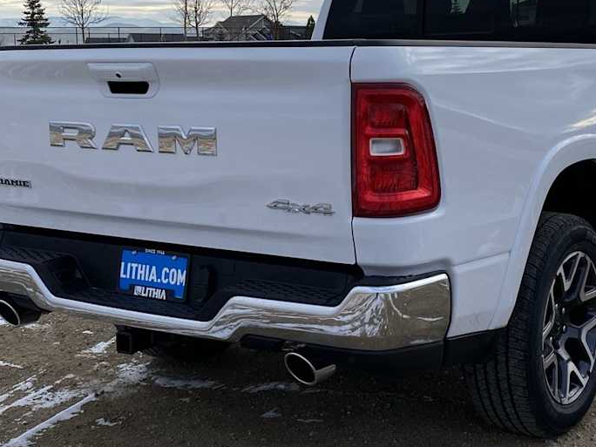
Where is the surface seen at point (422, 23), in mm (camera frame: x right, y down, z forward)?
(667, -1070, 5185)

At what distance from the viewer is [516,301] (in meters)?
3.38

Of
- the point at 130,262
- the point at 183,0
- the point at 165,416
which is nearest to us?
the point at 130,262

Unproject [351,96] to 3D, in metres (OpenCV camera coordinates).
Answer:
(0.16, -0.38, 2.88)

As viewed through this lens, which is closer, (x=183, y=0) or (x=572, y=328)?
(x=572, y=328)

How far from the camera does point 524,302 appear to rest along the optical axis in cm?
341

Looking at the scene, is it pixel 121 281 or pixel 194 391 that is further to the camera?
pixel 194 391

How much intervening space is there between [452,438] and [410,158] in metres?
1.42

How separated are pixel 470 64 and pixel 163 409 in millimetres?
2061

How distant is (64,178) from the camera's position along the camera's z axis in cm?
362

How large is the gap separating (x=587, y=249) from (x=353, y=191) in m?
1.30

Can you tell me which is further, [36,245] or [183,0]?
[183,0]

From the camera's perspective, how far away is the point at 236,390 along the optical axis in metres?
4.39

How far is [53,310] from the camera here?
364cm

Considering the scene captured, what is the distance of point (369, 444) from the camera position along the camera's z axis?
3.79 m

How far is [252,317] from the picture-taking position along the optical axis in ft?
10.1

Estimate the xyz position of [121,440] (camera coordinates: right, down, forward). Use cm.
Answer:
(-70, 86, 390)

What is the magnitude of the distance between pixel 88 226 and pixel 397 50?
1404 mm

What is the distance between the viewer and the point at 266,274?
3145mm

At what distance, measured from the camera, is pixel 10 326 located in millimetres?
5450

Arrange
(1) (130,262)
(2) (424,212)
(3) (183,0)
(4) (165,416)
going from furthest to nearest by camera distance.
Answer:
(3) (183,0), (4) (165,416), (1) (130,262), (2) (424,212)

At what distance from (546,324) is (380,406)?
35.7 inches

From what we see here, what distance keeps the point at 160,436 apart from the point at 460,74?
1909 millimetres
